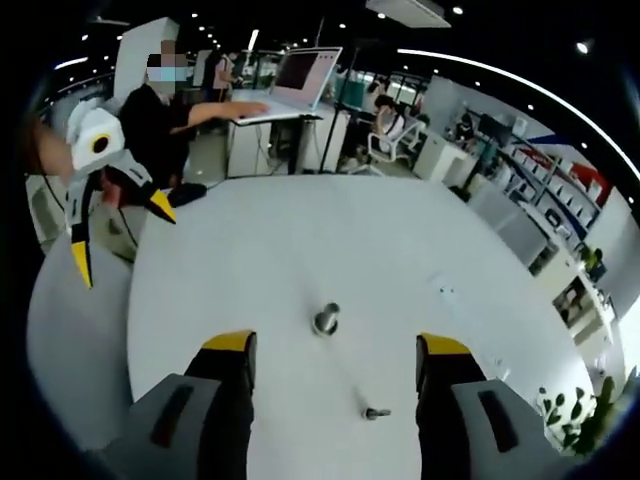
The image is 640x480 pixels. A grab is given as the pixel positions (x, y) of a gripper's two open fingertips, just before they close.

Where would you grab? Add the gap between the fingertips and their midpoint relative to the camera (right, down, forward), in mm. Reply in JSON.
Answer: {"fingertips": [[327, 338], [328, 301]], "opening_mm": 56, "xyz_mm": [0, 98, 268]}

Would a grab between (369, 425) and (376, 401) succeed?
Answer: Yes

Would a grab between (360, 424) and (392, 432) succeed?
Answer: No

